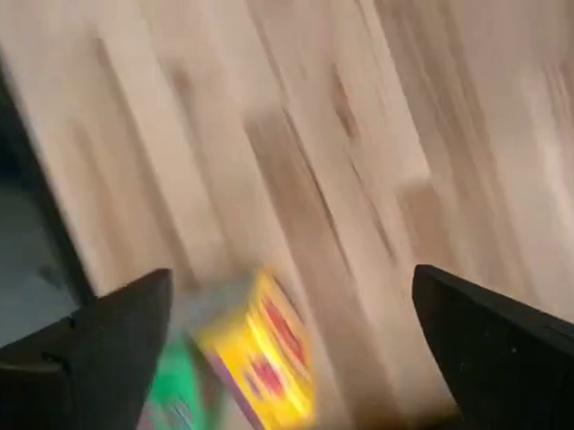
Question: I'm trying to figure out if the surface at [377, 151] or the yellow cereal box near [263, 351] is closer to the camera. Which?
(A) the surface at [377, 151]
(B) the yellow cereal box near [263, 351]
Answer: B

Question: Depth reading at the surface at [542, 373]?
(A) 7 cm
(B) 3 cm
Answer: A

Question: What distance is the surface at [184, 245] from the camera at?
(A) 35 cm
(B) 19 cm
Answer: A

